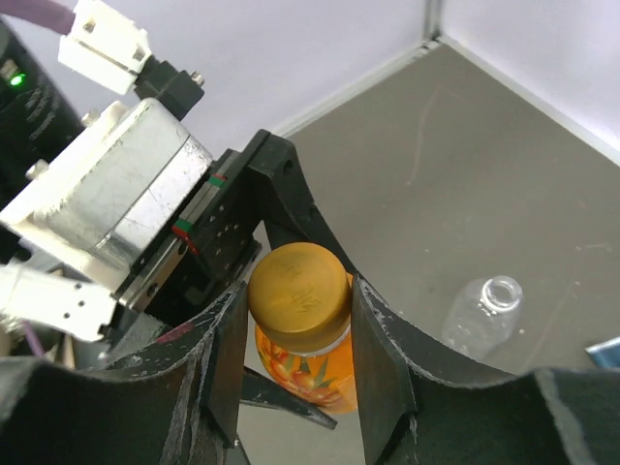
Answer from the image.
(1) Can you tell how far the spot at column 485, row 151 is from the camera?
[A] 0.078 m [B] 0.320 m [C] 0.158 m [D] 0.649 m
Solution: [D]
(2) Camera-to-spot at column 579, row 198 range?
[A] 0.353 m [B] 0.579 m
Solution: [B]
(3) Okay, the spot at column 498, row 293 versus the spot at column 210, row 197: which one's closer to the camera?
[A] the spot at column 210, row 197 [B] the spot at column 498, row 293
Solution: [A]
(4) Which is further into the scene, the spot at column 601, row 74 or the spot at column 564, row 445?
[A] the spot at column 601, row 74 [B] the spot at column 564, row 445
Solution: [A]
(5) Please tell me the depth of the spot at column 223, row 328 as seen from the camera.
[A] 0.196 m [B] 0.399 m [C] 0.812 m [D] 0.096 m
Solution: [D]
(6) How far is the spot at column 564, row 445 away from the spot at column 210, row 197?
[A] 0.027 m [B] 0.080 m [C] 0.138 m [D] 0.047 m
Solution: [C]
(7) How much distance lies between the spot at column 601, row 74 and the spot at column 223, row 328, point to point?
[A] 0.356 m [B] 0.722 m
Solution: [B]
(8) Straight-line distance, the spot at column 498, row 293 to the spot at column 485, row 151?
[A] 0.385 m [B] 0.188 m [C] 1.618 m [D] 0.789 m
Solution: [A]
